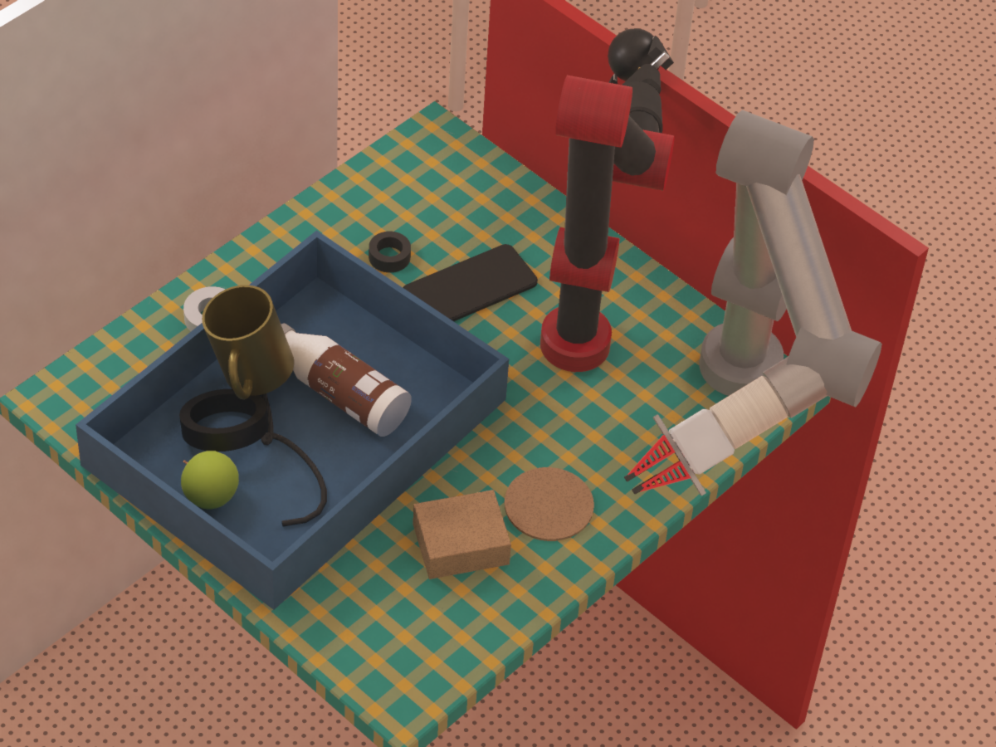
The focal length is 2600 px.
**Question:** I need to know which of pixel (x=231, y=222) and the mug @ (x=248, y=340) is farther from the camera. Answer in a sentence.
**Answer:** Between pixel (x=231, y=222) and the mug @ (x=248, y=340), the more distant from the lens is pixel (x=231, y=222).

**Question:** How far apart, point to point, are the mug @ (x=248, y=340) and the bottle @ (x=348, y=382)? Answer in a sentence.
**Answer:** The straight-line distance between the mug @ (x=248, y=340) and the bottle @ (x=348, y=382) is 0.13 m.

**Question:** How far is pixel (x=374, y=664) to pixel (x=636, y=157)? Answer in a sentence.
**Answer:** Taking depth into account, pixel (x=374, y=664) and pixel (x=636, y=157) are 0.62 m apart.

